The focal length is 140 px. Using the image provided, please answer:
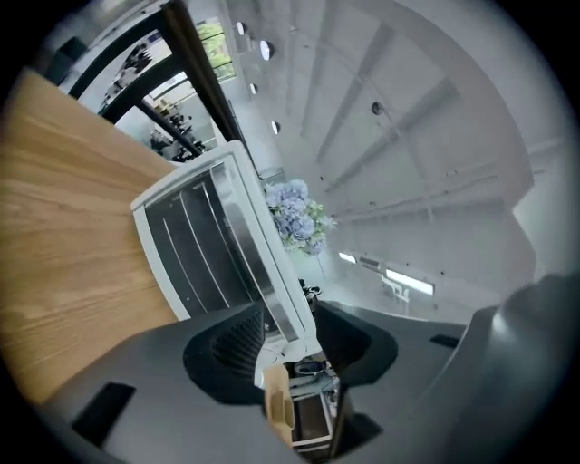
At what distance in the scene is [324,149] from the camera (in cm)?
482.2

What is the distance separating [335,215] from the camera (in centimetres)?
584.9

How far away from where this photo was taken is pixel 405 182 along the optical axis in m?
2.143

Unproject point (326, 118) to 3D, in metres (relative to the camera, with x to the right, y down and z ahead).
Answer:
(1.260, -3.860, 3.643)

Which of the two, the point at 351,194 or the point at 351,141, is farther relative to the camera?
the point at 351,194

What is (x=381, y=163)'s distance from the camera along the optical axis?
2.548 m

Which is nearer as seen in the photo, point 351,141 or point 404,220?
point 404,220

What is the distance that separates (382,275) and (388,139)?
2968mm

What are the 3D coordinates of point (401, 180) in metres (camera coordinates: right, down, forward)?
(2.305, -1.106, 2.241)

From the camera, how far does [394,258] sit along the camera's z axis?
3.048m

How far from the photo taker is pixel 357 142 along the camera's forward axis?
3.032m

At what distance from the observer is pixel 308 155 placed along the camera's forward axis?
6.050 m

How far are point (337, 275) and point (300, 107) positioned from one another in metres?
7.728

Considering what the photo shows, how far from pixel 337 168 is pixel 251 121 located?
498.8 cm

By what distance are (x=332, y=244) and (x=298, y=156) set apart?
4.503 m

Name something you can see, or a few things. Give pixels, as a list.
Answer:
- door (199, 254)

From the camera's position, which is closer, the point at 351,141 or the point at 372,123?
the point at 372,123

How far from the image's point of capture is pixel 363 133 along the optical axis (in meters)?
2.665
